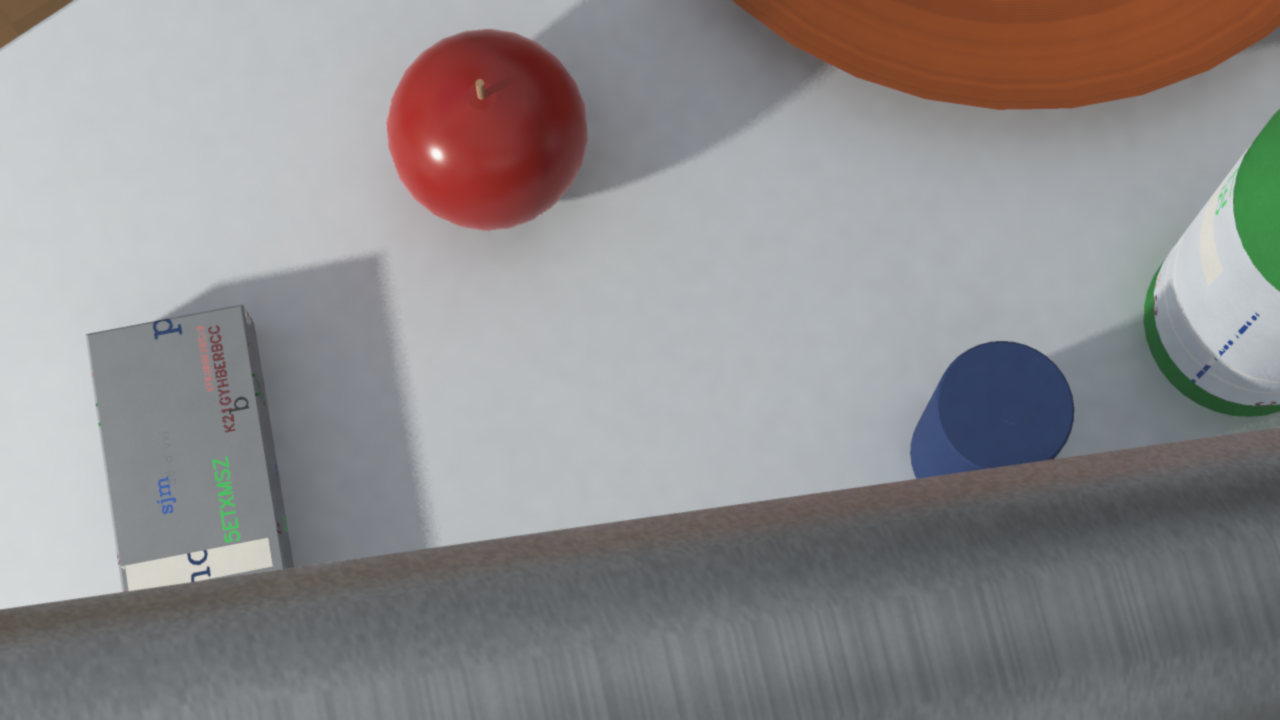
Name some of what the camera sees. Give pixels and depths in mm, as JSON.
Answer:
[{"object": "cylinder", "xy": [993, 412], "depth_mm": 654}]

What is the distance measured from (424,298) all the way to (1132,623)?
1.276 feet

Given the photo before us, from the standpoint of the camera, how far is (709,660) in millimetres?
349

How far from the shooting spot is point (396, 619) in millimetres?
340

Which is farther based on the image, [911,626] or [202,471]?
[202,471]

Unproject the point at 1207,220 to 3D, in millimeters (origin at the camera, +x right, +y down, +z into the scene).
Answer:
(163, -40, 649)

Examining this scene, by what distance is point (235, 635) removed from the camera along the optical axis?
333 millimetres

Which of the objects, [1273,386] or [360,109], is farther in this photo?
[360,109]

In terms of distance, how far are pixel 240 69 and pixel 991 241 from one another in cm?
25.3

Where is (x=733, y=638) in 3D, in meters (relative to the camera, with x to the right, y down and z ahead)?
(0.015, 0.043, 0.351)

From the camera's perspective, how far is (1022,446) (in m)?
0.652

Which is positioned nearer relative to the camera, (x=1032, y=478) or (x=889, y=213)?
(x=1032, y=478)

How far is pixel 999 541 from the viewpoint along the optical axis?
376 mm

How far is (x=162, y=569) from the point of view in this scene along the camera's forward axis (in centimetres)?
68.1

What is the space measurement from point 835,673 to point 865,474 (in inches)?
14.21

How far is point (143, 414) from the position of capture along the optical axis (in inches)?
27.30

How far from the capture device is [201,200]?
73.6 centimetres

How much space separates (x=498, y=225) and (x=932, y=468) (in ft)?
0.504
